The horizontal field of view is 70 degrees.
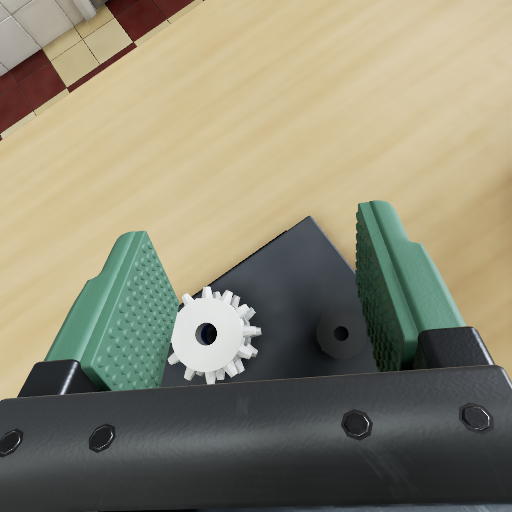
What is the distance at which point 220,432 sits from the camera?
61 mm

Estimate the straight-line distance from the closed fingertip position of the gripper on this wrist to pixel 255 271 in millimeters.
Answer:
122

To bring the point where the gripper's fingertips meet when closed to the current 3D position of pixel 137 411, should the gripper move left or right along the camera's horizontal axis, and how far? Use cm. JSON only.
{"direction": "left", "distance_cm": 2.2}

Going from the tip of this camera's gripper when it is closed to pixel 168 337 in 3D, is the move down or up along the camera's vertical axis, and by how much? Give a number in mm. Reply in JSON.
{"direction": "down", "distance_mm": 28}

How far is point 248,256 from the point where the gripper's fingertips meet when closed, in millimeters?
125

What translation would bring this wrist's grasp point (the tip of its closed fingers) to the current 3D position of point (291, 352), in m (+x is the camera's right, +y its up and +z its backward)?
(0.022, -0.061, -0.106)

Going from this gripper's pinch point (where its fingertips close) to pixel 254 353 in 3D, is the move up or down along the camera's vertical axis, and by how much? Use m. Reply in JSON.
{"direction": "down", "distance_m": 0.061}

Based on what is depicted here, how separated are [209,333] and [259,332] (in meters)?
0.03

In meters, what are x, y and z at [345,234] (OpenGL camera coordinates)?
(0.063, 0.015, -0.258)

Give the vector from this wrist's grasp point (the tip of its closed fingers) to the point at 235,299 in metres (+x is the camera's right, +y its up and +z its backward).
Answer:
(-0.014, -0.028, -0.110)

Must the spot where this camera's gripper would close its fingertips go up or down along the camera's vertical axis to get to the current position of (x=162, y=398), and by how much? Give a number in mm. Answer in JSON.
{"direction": "down", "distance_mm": 25}

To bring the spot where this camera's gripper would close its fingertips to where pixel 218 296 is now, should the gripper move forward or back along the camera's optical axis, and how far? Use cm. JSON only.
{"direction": "forward", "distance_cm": 11.3}

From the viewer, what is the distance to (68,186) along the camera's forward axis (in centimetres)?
29.8

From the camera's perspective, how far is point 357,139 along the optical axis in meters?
0.27

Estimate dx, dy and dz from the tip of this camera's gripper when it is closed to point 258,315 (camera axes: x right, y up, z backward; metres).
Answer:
(0.001, -0.039, -0.114)

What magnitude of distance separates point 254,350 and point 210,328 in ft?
0.11

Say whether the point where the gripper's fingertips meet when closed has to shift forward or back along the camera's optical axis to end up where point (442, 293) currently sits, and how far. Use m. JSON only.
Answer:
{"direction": "back", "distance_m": 0.049}

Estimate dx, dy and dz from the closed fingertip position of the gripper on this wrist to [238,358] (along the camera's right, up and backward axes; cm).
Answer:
(-1.1, -6.3, -9.8)

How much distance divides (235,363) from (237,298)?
1.62 inches

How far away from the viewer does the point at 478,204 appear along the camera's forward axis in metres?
0.25
